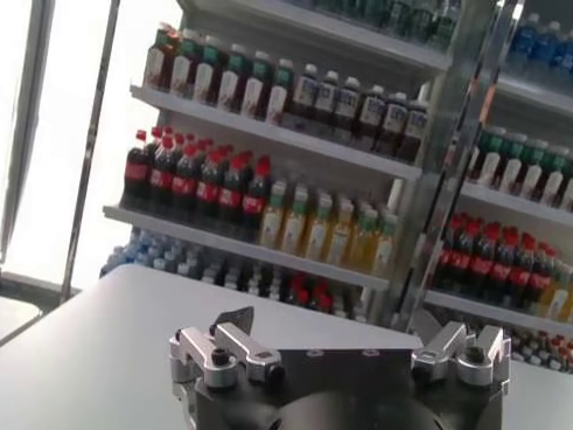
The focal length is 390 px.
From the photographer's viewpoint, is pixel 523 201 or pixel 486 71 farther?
pixel 523 201

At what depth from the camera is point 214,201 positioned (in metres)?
1.179

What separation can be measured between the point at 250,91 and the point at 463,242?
811 mm

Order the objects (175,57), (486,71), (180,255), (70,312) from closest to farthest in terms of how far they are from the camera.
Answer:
1. (70,312)
2. (486,71)
3. (175,57)
4. (180,255)

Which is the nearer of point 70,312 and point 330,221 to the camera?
point 70,312

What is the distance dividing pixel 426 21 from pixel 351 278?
2.675 feet

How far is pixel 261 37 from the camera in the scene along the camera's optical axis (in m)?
1.410

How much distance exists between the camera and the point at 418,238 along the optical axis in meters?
1.080

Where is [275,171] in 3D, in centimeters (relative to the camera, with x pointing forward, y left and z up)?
(143.3, 3.6, 16.1)

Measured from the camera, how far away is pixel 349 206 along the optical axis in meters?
1.188

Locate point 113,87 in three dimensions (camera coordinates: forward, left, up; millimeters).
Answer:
(1680, 727, 539)

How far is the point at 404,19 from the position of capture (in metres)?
1.153

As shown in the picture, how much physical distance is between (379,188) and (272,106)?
0.567 metres

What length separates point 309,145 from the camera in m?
1.130

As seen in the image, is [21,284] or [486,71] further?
[21,284]

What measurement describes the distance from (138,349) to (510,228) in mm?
1369

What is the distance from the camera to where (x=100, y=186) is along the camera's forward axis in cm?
179.6

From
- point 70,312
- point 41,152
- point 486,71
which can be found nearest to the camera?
point 70,312

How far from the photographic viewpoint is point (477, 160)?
1.187 m

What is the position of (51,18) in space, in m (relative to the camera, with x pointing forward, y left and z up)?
(1.712, 0.997, 0.837)

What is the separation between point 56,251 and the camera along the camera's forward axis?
191.3 centimetres

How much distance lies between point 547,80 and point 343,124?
686 mm

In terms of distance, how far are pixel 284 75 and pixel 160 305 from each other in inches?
32.78
